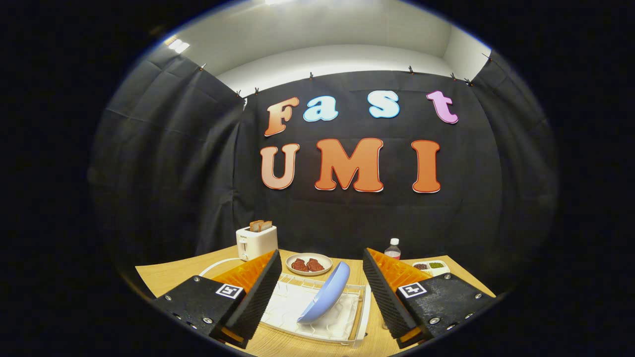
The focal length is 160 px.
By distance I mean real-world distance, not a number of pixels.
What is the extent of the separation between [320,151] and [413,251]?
0.784 metres

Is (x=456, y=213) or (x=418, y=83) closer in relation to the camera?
(x=456, y=213)

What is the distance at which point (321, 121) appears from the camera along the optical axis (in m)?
0.881

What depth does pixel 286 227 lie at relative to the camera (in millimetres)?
897

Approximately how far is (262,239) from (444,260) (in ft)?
2.671

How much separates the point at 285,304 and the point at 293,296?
50 mm

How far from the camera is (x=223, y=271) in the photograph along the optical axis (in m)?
0.442

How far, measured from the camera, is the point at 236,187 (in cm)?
102.1

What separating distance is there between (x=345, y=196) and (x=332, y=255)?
1.206 ft

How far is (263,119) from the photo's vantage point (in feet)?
3.397

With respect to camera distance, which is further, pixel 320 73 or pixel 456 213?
pixel 320 73

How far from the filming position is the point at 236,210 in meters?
0.985

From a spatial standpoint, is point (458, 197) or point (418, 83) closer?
point (458, 197)

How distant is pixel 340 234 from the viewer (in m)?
0.790

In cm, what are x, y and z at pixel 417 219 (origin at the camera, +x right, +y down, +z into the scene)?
(45.9, 19.3, 67.4)

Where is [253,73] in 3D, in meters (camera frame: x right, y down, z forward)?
(-0.738, -1.381, 1.214)

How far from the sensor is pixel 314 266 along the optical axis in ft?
1.865
